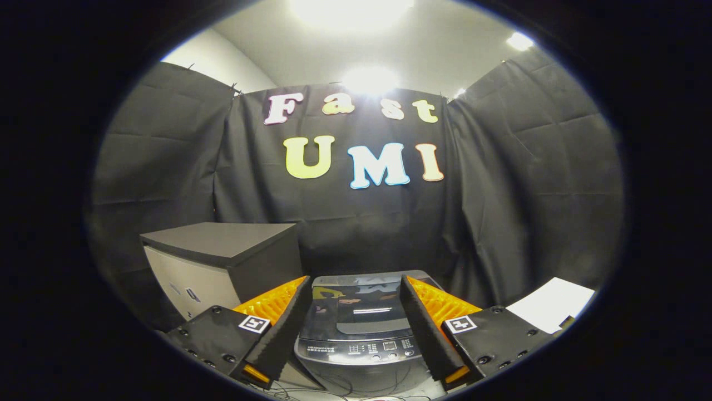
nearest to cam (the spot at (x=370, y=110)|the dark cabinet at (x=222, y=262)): the dark cabinet at (x=222, y=262)
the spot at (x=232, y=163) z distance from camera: 0.874m
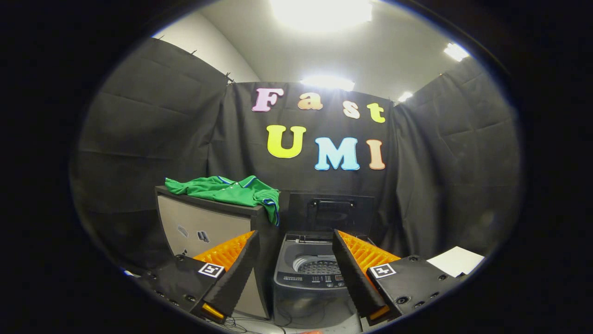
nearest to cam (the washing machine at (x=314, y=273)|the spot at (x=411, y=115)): the washing machine at (x=314, y=273)
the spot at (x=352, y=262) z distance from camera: 0.087m
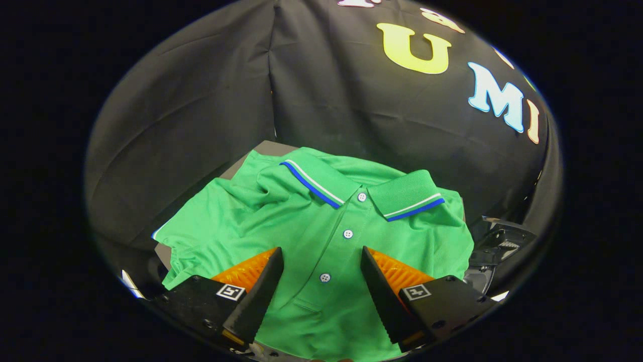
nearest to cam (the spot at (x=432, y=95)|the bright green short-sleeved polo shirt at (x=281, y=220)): the bright green short-sleeved polo shirt at (x=281, y=220)
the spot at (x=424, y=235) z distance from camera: 0.155m
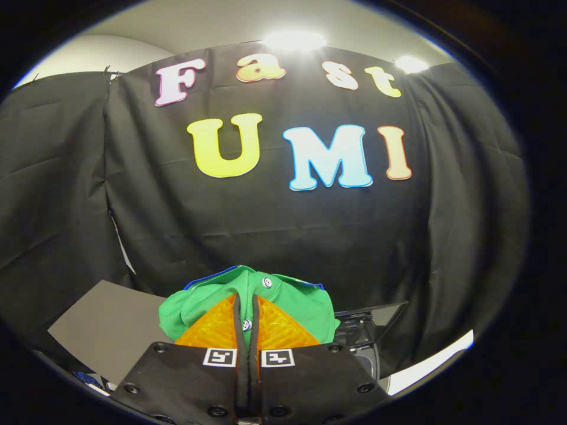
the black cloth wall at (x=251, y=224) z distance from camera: 0.815m
